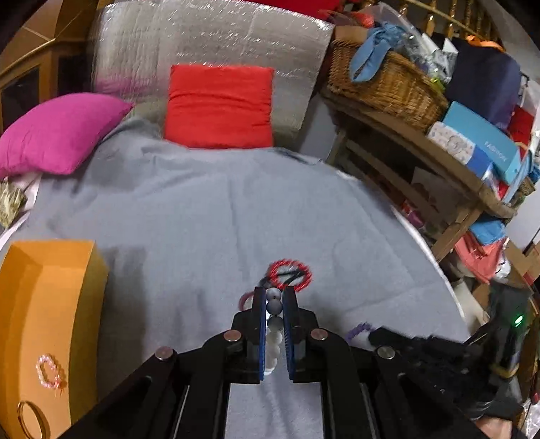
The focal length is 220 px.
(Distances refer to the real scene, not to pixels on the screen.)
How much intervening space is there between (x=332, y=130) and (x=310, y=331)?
3.807 ft

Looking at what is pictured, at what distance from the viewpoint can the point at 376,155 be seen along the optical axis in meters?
0.957

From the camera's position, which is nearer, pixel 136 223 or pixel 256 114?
pixel 136 223

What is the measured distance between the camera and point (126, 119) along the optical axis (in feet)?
1.584

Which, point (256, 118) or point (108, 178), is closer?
point (108, 178)

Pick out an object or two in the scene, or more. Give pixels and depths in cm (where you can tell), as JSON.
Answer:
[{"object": "gold bangle", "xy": [32, 422]}, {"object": "pink bead bracelet", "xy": [50, 369]}, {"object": "magenta pillow", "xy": [53, 131]}, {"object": "red cushion", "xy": [219, 106], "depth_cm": 70.1}, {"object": "wicker basket", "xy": [384, 81], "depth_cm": 52.0}]

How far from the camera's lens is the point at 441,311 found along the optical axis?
0.325 metres

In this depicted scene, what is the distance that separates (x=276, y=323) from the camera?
118mm

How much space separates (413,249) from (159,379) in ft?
1.906

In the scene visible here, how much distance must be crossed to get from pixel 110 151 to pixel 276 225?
44.0cm

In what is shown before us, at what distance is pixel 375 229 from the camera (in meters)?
0.475

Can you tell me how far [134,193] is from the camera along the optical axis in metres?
0.402

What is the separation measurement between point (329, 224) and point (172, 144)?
0.500m

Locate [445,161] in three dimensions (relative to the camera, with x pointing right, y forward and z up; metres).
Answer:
(0.433, 0.401, 0.155)

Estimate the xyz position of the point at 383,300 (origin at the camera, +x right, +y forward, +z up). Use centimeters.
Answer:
(19.6, 32.1, -13.5)

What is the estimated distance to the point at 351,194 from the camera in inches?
22.49

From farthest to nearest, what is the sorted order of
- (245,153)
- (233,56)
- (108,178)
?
(233,56), (245,153), (108,178)

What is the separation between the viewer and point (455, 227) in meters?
0.513
